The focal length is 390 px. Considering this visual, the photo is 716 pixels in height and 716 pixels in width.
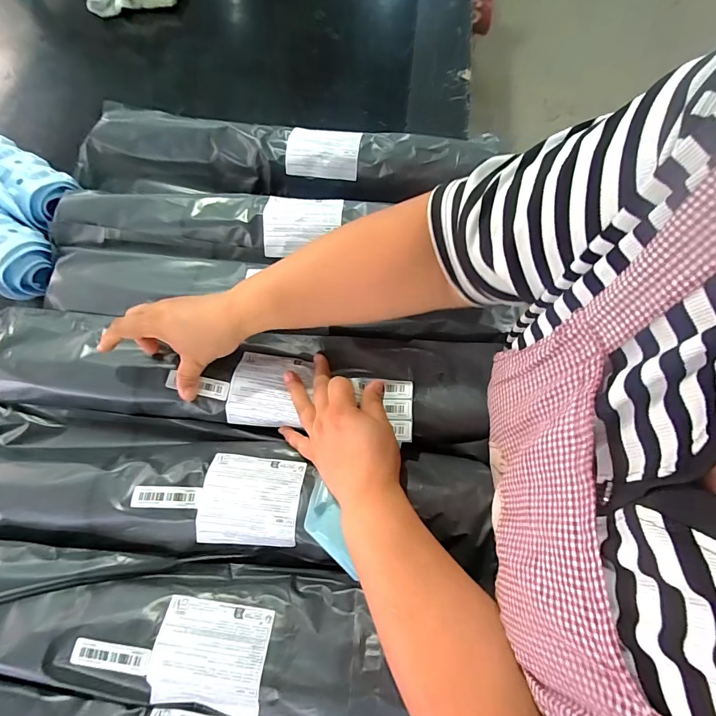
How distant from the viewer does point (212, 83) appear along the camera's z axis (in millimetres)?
689

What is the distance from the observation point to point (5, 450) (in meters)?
0.453

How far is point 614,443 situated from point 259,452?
1.081 feet

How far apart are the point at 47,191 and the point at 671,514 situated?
0.738 m

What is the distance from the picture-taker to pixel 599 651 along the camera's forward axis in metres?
0.187

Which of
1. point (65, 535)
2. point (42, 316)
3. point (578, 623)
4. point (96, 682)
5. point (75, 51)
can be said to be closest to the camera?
point (578, 623)

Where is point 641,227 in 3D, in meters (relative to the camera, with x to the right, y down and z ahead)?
(0.152, -0.070, 0.210)

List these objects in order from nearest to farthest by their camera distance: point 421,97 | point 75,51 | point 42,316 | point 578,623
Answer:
point 578,623 < point 42,316 < point 421,97 < point 75,51

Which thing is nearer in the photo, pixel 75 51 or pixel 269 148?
pixel 269 148

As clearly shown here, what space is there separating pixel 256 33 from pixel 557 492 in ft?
3.065

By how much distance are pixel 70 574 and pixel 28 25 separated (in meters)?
1.017

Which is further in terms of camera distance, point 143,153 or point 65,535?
point 143,153

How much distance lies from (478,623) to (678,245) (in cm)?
27.4

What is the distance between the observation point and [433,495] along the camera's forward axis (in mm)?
386

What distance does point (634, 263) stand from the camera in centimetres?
21.4

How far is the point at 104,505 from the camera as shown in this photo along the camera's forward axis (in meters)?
0.389

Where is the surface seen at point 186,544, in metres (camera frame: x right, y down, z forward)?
(-0.176, 0.191, 0.403)

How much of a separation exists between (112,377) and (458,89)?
27.86 inches

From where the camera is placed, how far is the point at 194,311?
379mm

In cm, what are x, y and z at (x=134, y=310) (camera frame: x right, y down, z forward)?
(-23.2, -4.9, 40.7)

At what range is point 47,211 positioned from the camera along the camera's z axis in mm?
545

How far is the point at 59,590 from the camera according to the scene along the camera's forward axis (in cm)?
37.9

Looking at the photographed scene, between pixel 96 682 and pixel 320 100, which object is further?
pixel 320 100
